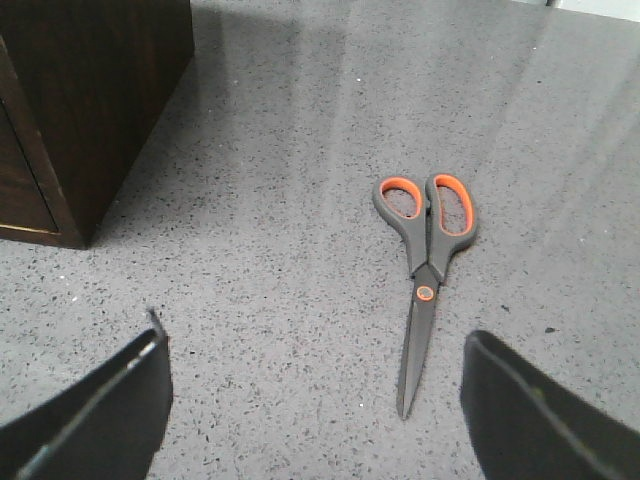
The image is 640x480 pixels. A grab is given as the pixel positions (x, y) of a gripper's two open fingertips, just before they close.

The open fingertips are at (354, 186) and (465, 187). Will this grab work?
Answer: No

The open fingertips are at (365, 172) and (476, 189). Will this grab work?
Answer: No

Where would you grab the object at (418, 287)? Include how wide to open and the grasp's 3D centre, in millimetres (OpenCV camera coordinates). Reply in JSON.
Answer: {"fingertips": [[363, 209], [482, 225]], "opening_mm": 89, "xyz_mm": [74, -9, 363]}

